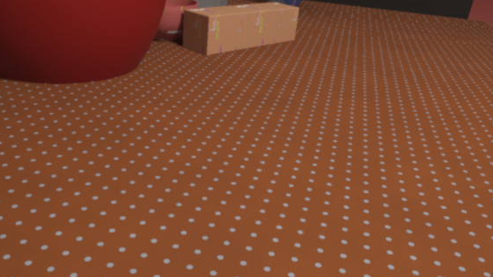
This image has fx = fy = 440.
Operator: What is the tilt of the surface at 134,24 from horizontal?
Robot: 74°
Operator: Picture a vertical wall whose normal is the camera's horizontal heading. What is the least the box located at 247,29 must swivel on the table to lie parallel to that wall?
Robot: 47°
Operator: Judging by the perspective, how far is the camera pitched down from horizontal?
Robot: 25°
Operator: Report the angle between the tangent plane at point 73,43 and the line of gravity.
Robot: 18°
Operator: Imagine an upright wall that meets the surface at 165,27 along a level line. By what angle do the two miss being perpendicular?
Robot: 60°
